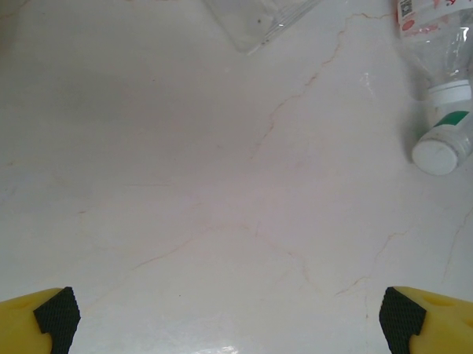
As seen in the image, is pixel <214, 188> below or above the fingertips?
above
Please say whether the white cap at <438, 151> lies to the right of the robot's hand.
yes
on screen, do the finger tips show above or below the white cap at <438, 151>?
below
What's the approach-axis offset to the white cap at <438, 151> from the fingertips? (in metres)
0.19
